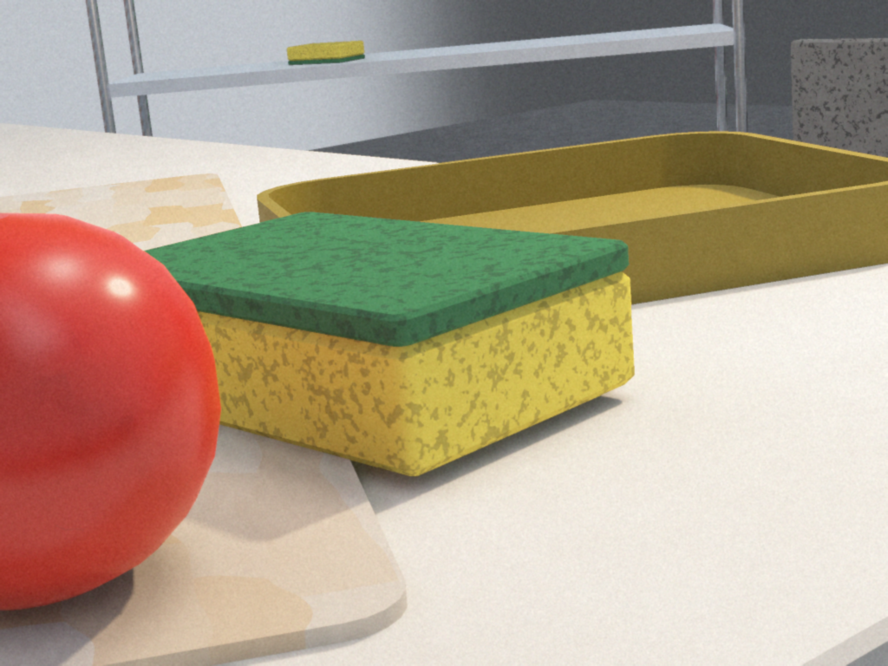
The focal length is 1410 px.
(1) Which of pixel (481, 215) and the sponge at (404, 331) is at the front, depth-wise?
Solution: sponge at (404, 331)
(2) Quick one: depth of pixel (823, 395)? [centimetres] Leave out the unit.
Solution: 29.0
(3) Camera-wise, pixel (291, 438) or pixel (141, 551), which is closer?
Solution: pixel (141, 551)
